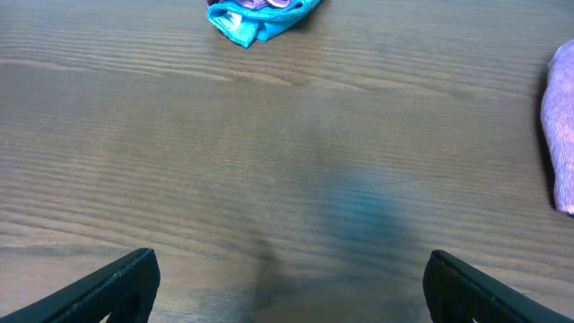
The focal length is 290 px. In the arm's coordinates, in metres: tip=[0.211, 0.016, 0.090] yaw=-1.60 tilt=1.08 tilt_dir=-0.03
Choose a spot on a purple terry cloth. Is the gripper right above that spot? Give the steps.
Purple terry cloth: pixel (557, 117)
Spot straight below the gripper: (286, 314)
Gap right in the image ≈ 0.227 m
Gap up in the image ≈ 0.147 m
Image right, in the arm's axes = (cos(yaw), sin(yaw)) = (cos(-1.60), sin(-1.60)) = (-0.029, -1.000)
Image up, in the arm's axes = (-sin(yaw), cos(yaw)) = (1.000, -0.029)
Move = gap right · image right + gap up · image up = 0.227 · (-0.029, -1.000) + 0.147 · (1.000, -0.029) = (0.140, -0.231) m
Goal = tip + move = (0.211, 0.016) + (0.140, -0.231) = (0.351, -0.215) m
Distance to move = √(0.140² + (-0.231)²) = 0.270 m
Lined up (within 0.02 m)? 0.270 ≥ 0.02, so no
